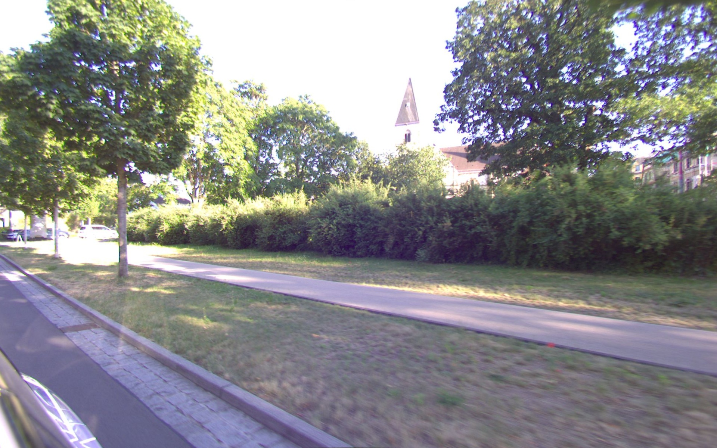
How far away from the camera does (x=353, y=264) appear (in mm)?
10939

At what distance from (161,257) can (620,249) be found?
17194 mm

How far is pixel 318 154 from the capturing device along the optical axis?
62.6 m

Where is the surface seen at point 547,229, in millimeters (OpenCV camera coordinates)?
(4316, 155, 8276)

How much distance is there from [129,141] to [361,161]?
5363 cm

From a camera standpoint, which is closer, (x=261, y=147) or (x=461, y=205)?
(x=461, y=205)

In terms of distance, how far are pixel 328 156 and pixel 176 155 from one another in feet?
194

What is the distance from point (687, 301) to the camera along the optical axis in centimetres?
565

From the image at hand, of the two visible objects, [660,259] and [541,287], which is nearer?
[541,287]

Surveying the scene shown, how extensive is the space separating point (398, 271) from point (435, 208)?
2.10 metres

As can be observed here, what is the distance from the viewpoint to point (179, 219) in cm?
2277

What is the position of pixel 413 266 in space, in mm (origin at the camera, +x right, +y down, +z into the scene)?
(1614, 1133, 9882)

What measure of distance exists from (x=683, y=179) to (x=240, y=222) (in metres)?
15.3

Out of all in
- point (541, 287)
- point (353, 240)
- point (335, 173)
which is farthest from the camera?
point (335, 173)

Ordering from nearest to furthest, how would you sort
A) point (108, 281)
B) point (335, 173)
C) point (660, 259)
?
point (660, 259)
point (108, 281)
point (335, 173)

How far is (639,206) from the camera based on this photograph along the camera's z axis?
7.28m

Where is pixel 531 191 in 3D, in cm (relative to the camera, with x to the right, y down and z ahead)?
(420, -71, 875)

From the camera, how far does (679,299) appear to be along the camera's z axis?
5.78 metres

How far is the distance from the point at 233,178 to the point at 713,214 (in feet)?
161

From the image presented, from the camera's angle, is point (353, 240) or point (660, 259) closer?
point (660, 259)

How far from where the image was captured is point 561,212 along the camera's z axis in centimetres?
838

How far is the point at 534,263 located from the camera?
9009 mm

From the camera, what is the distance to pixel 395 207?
1285 cm
